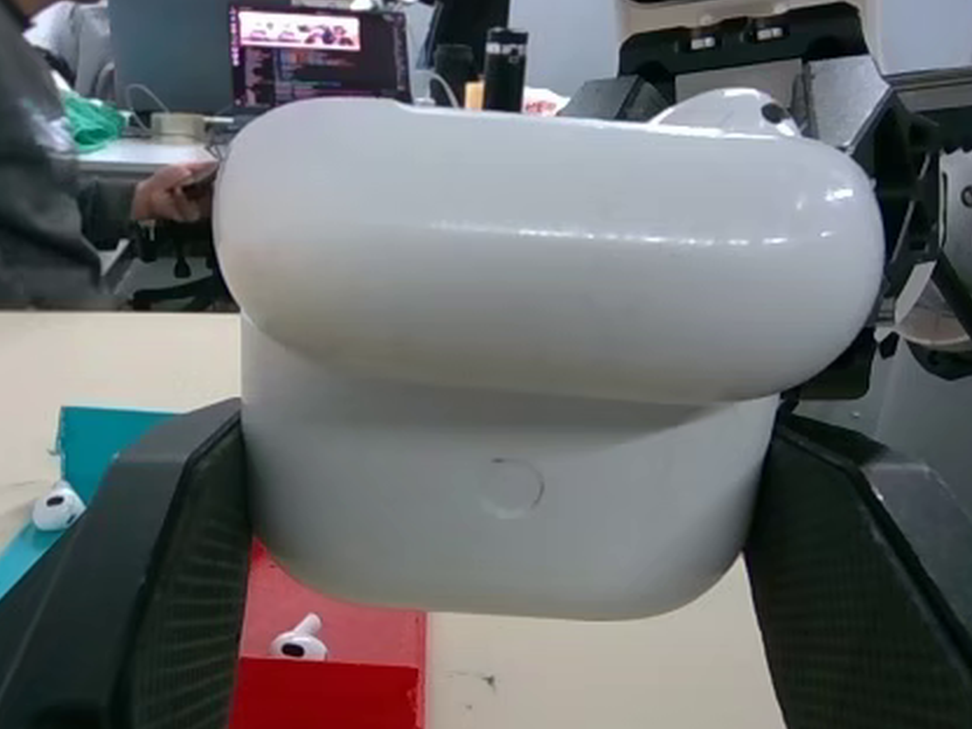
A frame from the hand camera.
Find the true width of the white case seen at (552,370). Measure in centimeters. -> Close to 4.9 centimeters.
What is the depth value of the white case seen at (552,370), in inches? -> Estimated at 3.0 inches.
